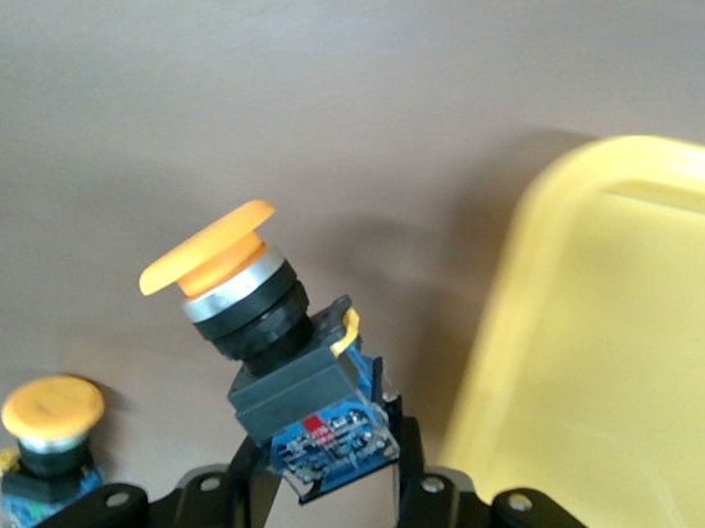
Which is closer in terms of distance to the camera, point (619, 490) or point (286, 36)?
point (286, 36)

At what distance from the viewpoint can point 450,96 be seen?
7.30 inches

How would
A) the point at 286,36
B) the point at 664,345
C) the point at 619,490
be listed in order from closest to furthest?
the point at 286,36
the point at 664,345
the point at 619,490

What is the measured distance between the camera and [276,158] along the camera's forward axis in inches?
7.90

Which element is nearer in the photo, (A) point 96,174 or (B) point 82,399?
(A) point 96,174

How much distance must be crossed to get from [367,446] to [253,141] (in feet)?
0.414

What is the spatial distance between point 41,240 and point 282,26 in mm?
142

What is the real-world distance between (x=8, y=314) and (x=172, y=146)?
0.120 m

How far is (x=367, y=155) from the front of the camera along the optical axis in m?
0.196

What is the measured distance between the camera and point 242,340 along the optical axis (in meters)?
0.127

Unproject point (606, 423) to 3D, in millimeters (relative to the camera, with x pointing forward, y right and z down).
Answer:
(221, 116, 73)

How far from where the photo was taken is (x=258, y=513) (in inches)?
5.14

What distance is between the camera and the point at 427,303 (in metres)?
0.212

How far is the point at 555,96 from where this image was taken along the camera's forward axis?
0.181 m

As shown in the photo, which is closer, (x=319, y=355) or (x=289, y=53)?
(x=319, y=355)

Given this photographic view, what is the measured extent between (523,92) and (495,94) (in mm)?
10

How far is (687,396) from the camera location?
0.697 feet

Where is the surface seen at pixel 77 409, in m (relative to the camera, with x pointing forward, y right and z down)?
(0.228, -0.124, 0.066)

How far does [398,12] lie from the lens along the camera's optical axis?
17.9cm

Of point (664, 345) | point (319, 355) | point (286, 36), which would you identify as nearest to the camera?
point (319, 355)

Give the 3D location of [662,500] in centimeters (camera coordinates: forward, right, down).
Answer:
(23.1, 15.0, 11.4)

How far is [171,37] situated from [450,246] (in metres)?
0.136

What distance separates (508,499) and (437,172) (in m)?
0.124
